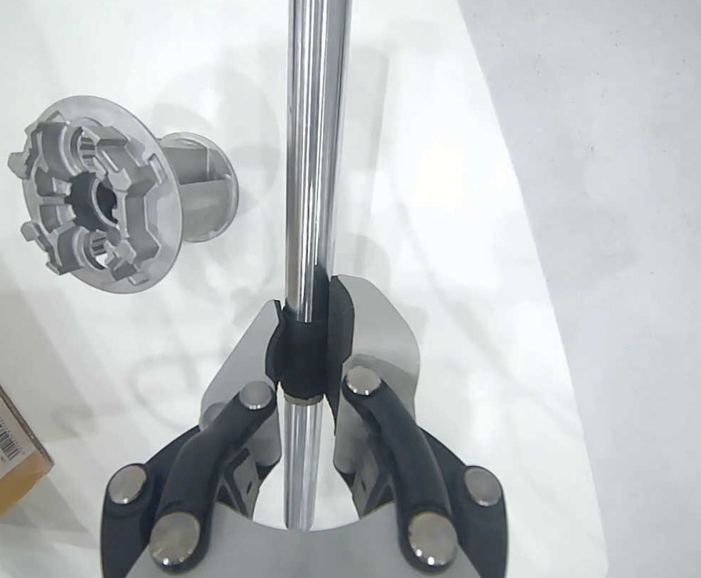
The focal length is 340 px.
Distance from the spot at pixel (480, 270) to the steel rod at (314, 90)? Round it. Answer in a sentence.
The straight-line distance between the steel rod at (314, 90) and the spot at pixel (480, 270) is 0.09 metres.

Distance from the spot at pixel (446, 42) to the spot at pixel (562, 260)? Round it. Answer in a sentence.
The straight-line distance between the spot at pixel (562, 260) and the spot at pixel (446, 42) is 0.67 metres.

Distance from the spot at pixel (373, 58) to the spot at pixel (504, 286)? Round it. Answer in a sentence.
The straight-line distance between the spot at pixel (504, 286) and the spot at pixel (373, 58) is 0.10 metres.

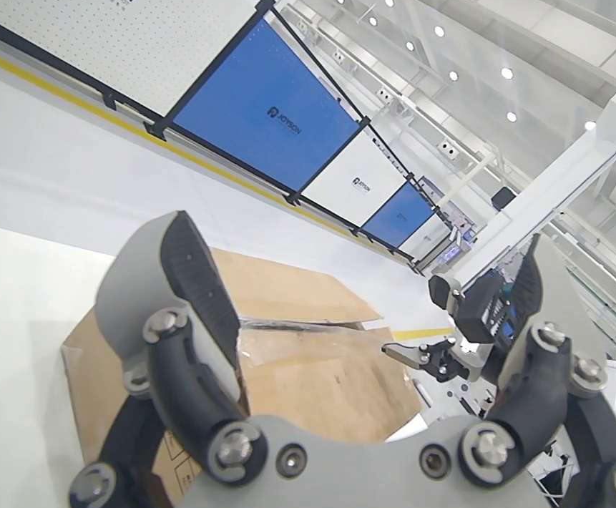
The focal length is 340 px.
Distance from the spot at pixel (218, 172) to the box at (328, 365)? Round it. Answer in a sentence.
The straight-line distance between the box at (328, 365) and the spot at pixel (218, 172) is 2.48 metres.

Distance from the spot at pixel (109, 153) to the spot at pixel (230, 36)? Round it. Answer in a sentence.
The straight-line distance between the spot at pixel (230, 36) and the spot at pixel (109, 153) is 1.00 metres.

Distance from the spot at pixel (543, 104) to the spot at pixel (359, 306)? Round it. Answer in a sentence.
The straight-line distance between the spot at pixel (359, 306) and the spot at pixel (543, 104) is 6.59 metres.

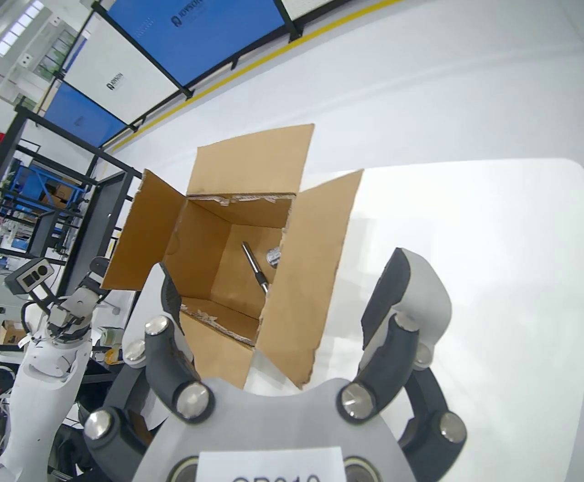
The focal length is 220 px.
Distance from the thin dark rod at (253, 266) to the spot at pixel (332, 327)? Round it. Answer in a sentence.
The straight-line distance between the spot at pixel (332, 327) and the thin dark rod at (253, 266) is 0.21 metres.

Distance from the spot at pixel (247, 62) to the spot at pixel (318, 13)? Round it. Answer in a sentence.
The straight-line distance between the spot at pixel (318, 13) and the spot at pixel (247, 62) is 0.85 metres.

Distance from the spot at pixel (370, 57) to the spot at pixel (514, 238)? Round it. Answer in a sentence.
The straight-line distance between the spot at pixel (514, 238) and the spot at pixel (370, 57) is 1.63 metres.

